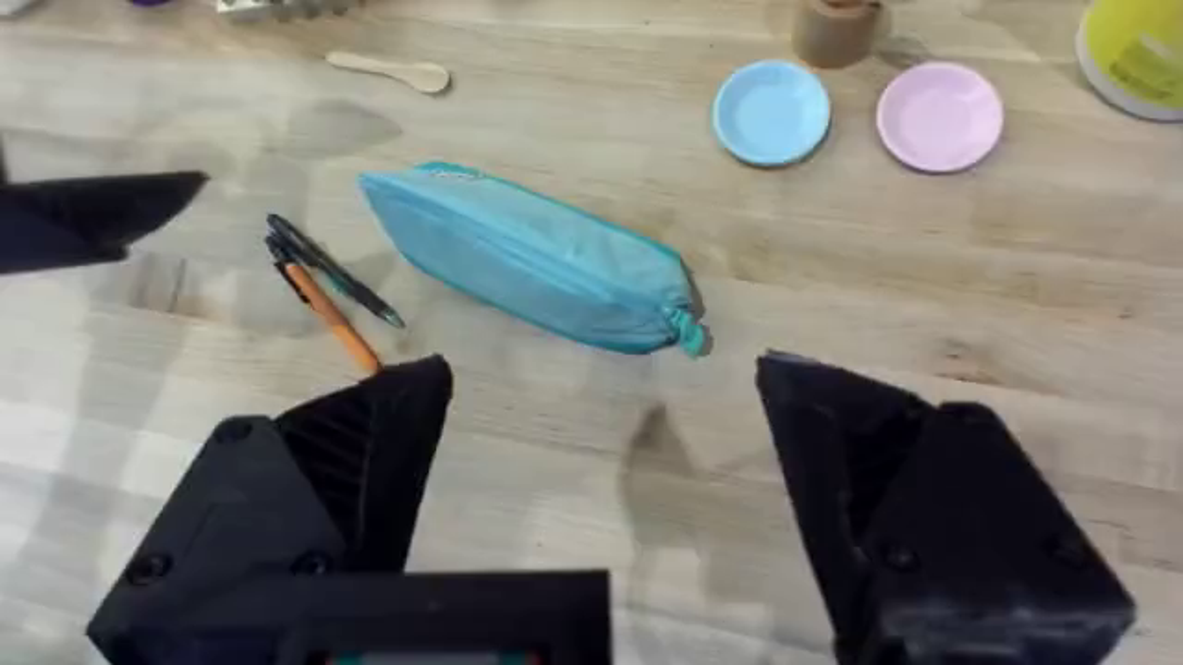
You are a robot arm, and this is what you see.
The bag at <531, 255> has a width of eight centimetres.
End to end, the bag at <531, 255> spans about twenty-three centimetres.
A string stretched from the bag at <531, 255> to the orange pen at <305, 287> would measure twenty-two centimetres.
